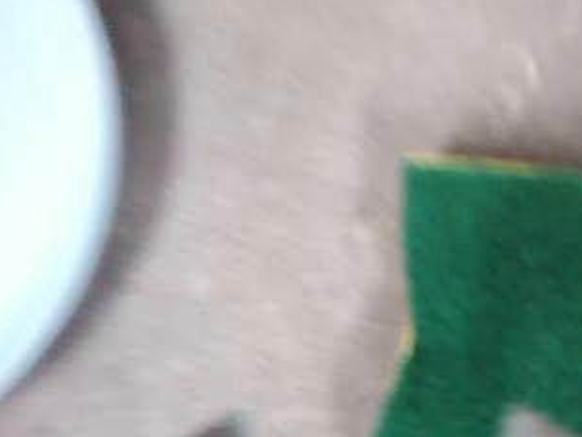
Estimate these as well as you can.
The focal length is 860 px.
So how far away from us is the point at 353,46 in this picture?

about 26.9 cm

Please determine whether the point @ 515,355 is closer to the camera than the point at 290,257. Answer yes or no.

yes

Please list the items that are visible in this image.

A white rounded object, a green item with thin yellow edging and small, partly visible grey or dark shapes at the bottom edge are in view on a pale surface.

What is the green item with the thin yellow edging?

A flat, felt-like piece of material

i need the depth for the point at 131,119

about 28.4 cm

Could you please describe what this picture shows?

The picture is a blurry close view of a pale, greyish-beige surface with part of a white, round-edged object on the left and a green piece of material on the right.

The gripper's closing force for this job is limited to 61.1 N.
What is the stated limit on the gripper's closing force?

61.1 N

